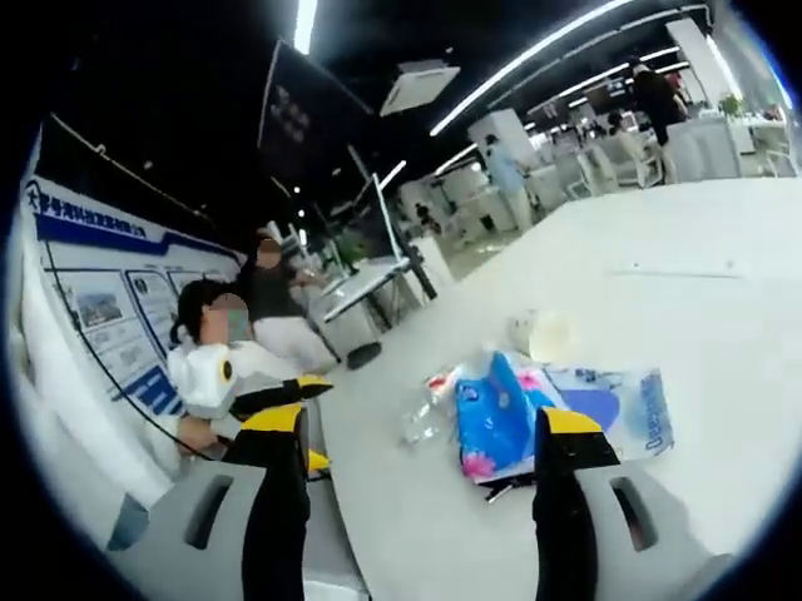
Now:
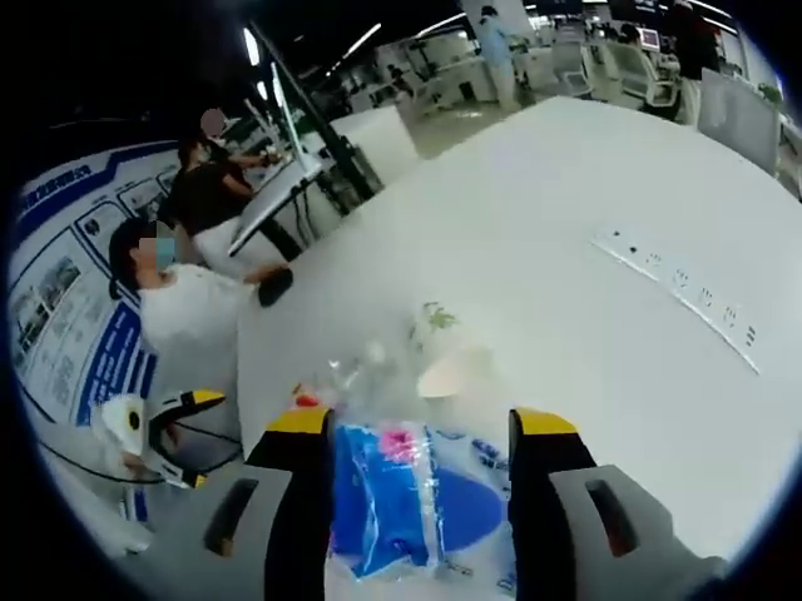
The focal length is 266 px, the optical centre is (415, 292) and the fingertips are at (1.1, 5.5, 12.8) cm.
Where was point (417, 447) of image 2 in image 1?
[541, 379]
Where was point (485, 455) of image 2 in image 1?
[587, 375]
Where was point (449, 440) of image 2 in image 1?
[560, 373]
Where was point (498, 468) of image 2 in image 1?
[599, 378]
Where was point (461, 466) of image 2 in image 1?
[575, 385]
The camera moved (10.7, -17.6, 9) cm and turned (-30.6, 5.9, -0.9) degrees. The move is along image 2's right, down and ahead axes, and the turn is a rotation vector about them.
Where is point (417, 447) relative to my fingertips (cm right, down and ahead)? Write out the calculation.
In image 1: (541, 379)
Lens distortion: noticeable, but triangulation still works here
Without the rotation = (541, 379) rotated by (30.6, -5.9, 0.9) degrees = (505, 234)
Shift in y = 234 - 447 = -213 px
Pixels from centre = 234 - 292 = -58 px
Depth = (focal length * move down - pixels from centre * move ahead) / shift = (266 * (-17.6) - (-58) * 9) / (-213) = (-4681.6 - (-522)) / (-213) = -4159.6 / (-213) = 19.5 cm
Right of the camera ≈ 0.2 cm
Down from the camera ≈ 13.0 cm
Offset = (right, down, depth) - fingertips = (0.2, 13.0, 19.5) - (1.1, 5.5, 12.8) = (-0.9, 7.5, 6.7) cm
Is that point where the fingertips would close? no
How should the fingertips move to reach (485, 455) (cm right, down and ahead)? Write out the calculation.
In image 1: (587, 375)
Lens distortion: noticeable, but triangulation still works here
Without the rotation = (587, 375) rotated by (30.6, -5.9, 0.9) degrees = (547, 231)
Shift in y = 231 - 455 = -224 px
Pixels from centre = 231 - 292 = -61 px
Depth = (focal length * move down - pixels from centre * move ahead) / shift = (266 * (-17.6) - (-61) * 9) / (-224) = (-4681.6 - (-549)) / (-224) = -4132.6 / (-224) = 18.4 cm
Right of the camera ≈ 5.7 cm
Down from the camera ≈ 13.4 cm
Offset = (right, down, depth) - fingertips = (5.7, 13.4, 18.4) - (1.1, 5.5, 12.8) = (4.6, 7.9, 5.6) cm
Is that point where the fingertips would close? no
